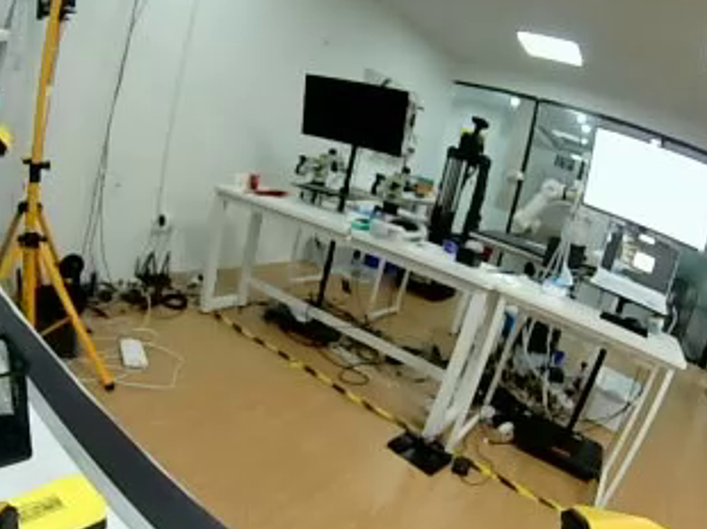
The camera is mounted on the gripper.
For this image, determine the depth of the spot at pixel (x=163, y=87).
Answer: approximately 2.7 metres
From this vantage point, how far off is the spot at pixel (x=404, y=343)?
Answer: approximately 3.1 metres
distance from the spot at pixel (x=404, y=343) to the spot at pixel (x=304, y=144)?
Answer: approximately 1.9 metres
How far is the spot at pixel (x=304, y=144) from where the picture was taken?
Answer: approximately 3.9 metres
